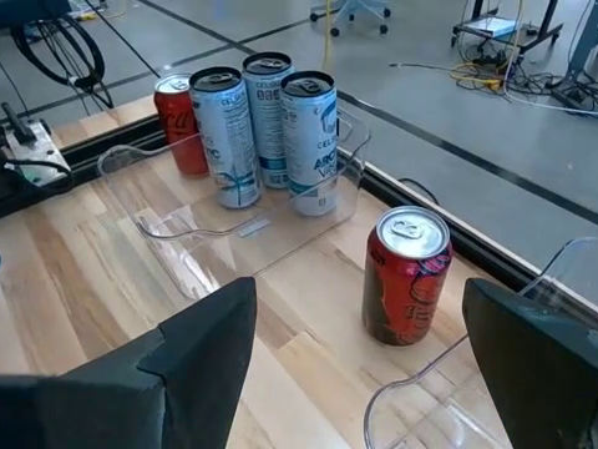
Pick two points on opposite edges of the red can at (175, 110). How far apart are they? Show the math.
Real span ≈ 12.7 cm
Endpoints: (168, 75), (189, 175)
Span in pixels = √((189 − 168)² + (175 − 75)²) = 102 px
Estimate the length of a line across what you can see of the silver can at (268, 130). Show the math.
Real span ≈ 15.8 cm
Endpoints: (268, 53), (268, 186)
Span in pixels = 186 − 53 = 133 px
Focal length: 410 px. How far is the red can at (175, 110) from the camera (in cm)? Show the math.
Distance = focal length × real span / span in pixels = 410 × 12.7 / 102 = 51.0 cm
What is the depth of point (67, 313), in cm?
40.3
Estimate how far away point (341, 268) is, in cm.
43.7
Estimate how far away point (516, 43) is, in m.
2.631
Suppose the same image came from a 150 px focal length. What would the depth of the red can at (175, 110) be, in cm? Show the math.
Distance = focal length × real span / span in pixels = 150 × 12.7 / 102 = 18.7 cm
